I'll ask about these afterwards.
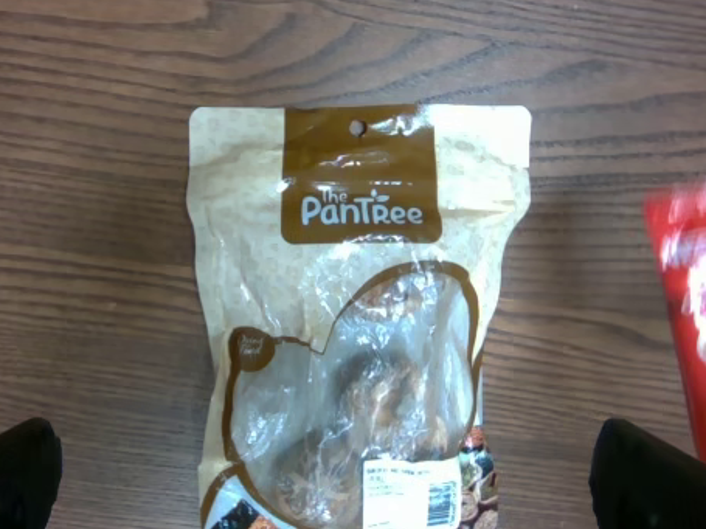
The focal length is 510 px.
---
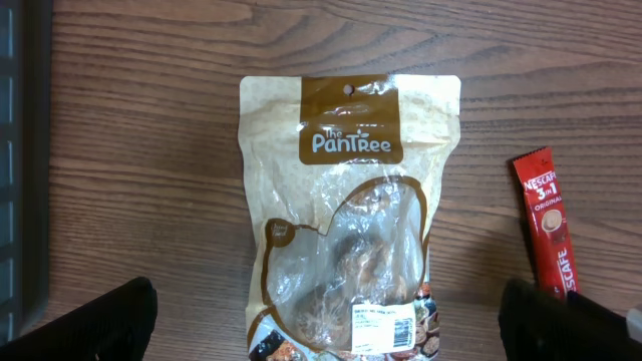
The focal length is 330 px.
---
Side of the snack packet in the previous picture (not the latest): right.
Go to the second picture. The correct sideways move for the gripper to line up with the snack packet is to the right.
